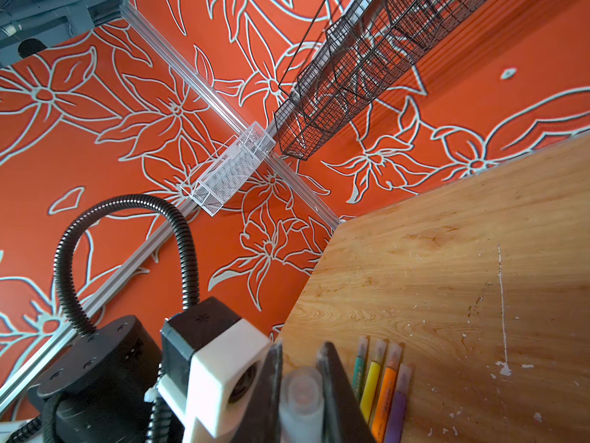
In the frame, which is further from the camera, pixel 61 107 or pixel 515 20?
pixel 61 107

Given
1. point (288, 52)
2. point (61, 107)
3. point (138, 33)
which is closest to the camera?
point (288, 52)

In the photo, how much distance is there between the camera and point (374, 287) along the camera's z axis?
53.0cm

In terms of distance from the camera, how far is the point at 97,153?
26.07 inches

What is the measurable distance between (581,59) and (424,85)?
0.700 feet

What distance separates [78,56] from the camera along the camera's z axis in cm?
68.7

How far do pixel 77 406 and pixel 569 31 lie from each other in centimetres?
64.7

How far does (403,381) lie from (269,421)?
35.6cm

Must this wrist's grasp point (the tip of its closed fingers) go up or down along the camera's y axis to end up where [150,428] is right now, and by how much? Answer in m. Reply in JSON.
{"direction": "down", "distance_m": 0.050}

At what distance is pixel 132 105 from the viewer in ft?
2.38

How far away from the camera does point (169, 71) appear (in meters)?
0.80

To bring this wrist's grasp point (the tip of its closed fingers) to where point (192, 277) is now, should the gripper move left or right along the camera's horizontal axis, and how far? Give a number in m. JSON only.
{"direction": "left", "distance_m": 0.060}

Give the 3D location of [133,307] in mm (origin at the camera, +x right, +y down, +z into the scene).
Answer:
(-397, 197, 630)

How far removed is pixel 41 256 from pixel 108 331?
0.59m

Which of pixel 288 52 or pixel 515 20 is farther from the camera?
pixel 288 52

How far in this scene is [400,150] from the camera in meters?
0.61

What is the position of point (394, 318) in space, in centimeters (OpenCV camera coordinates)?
(17.5, 15.9, 43.5)

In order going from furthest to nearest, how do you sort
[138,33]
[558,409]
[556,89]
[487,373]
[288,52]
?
[138,33] → [288,52] → [556,89] → [487,373] → [558,409]

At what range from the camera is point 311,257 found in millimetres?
897

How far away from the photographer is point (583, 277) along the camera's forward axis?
10.37 inches

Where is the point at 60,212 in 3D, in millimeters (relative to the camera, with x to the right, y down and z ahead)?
(-556, -20, 603)

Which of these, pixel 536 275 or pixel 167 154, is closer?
pixel 536 275

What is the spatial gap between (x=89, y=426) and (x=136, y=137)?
73.4cm

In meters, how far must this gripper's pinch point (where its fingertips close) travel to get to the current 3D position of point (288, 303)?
0.75

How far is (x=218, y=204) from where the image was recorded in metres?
0.71

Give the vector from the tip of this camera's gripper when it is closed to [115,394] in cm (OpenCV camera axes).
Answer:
(-10.9, 4.9, 5.9)

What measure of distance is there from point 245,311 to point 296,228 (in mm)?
307
